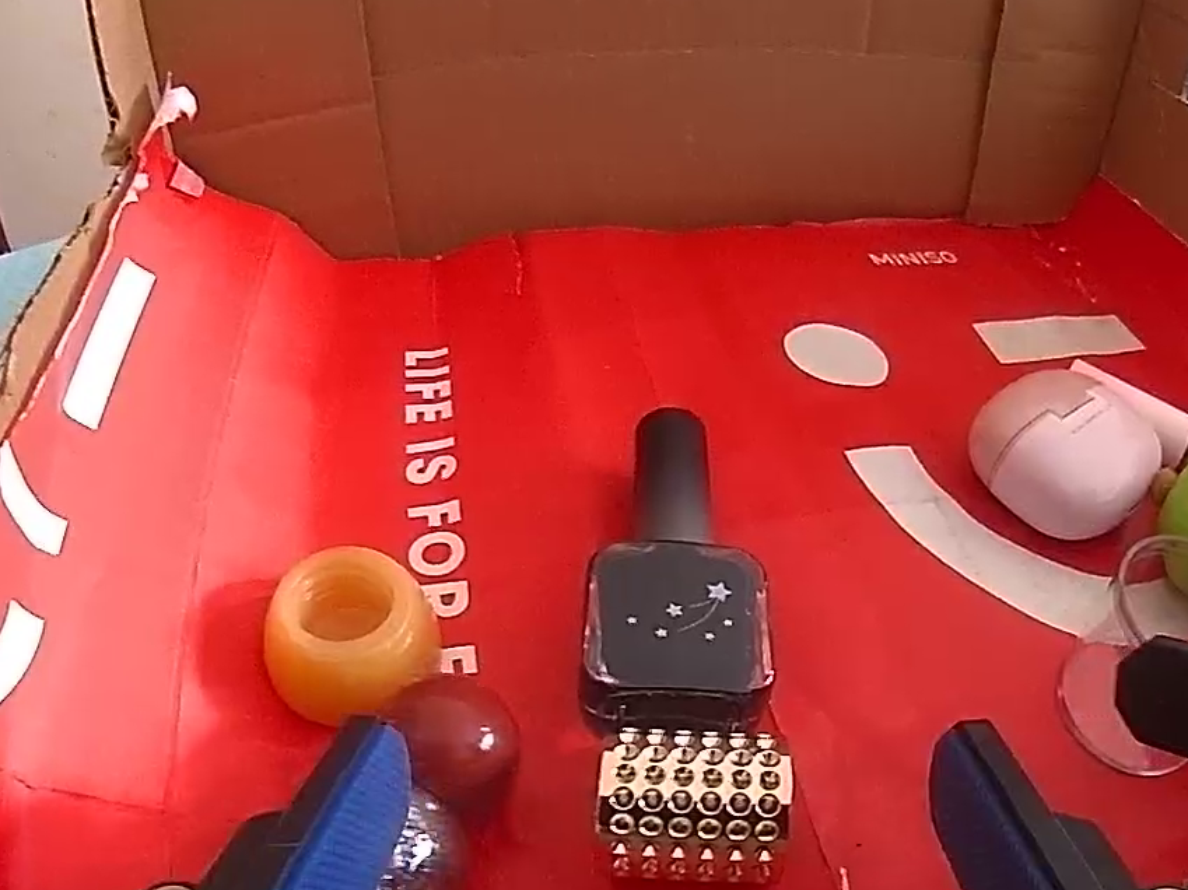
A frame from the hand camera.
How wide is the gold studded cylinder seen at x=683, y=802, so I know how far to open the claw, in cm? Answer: 3.0 centimeters.
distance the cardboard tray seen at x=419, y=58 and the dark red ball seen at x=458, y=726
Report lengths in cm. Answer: 20.1 centimeters.
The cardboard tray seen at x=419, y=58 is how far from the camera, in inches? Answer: 9.1 inches.
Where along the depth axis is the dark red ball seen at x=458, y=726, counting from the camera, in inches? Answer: 5.4 inches.
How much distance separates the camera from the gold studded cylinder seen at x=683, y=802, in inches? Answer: 5.0 inches.
